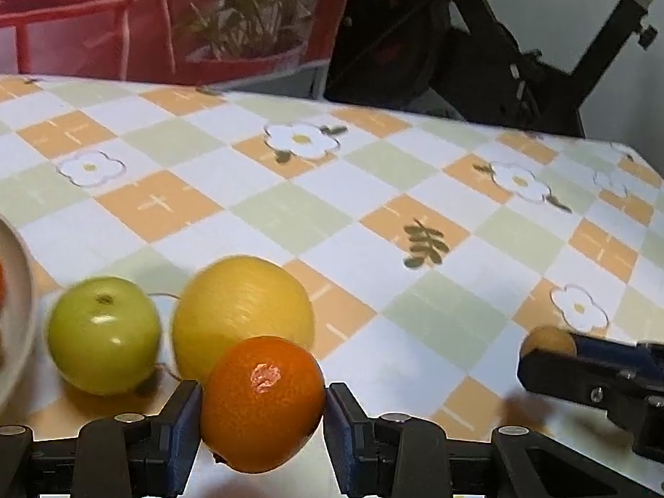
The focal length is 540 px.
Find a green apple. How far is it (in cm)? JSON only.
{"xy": [104, 330], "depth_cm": 19.6}
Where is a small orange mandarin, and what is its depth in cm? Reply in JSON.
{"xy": [264, 389], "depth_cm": 13.5}
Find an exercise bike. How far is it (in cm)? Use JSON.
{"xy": [401, 46], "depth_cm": 125.4}
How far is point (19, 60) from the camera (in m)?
0.77
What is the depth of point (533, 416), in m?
0.23
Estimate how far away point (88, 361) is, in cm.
19.4
